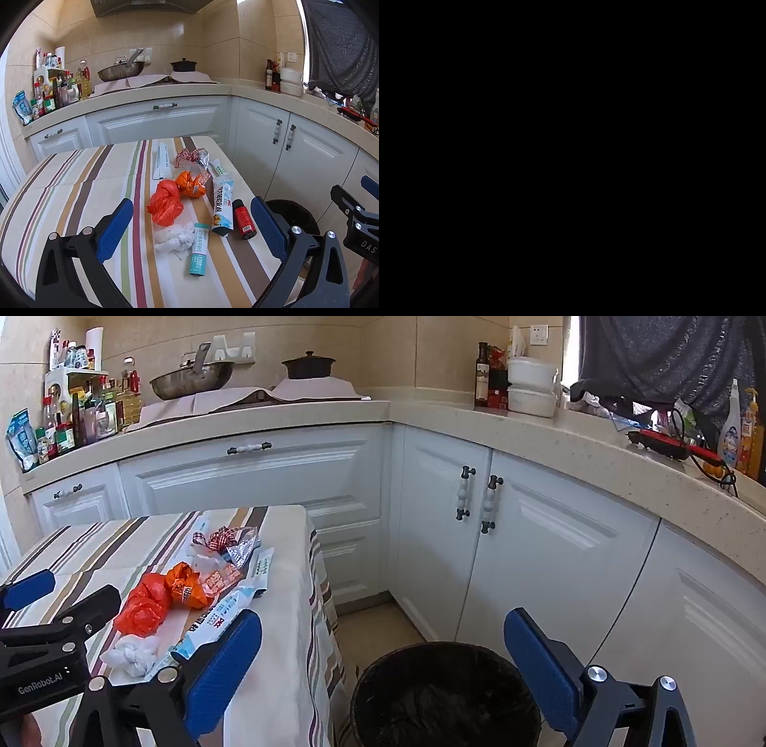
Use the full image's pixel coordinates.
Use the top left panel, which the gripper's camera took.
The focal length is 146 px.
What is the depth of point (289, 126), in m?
0.513
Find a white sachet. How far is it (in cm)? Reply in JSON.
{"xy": [162, 163], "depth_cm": 34.1}
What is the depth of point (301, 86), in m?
0.716
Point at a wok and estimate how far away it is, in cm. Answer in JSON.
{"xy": [121, 71], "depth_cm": 63.0}
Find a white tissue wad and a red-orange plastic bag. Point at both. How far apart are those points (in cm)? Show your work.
White tissue wad: at (175, 239), depth ≈ 16.2 cm
Red-orange plastic bag: at (165, 204), depth ≈ 20.5 cm
Offset in the image plane ≈ 4.0 cm
Depth offset = 20.5 - 16.2 = 4.3 cm
Straight-line distance = sqrt(offset in the image plane^2 + depth offset^2) = sqrt(4.0^2 + 4.3^2) = 5.9 cm
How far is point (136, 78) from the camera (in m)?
0.650
